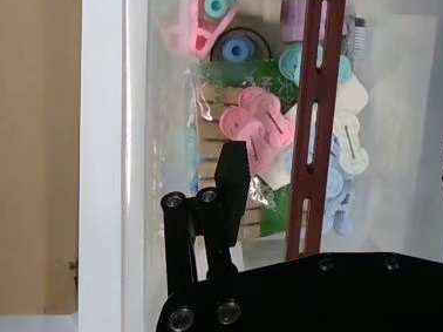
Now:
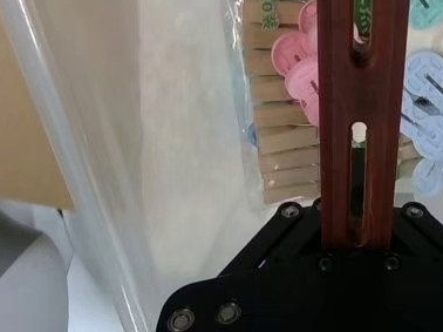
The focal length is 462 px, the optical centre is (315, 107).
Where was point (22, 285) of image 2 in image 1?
out of view
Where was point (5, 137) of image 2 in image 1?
out of view
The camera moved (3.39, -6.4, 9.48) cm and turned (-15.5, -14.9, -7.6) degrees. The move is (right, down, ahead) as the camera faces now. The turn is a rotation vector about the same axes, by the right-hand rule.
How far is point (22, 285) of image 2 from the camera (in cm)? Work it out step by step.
Match in image 1: out of view, so can't triangulate
Depth ≈ 45.6 cm
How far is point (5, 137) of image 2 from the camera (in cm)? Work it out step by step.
Match in image 1: out of view, so can't triangulate
Depth ≈ 39.6 cm
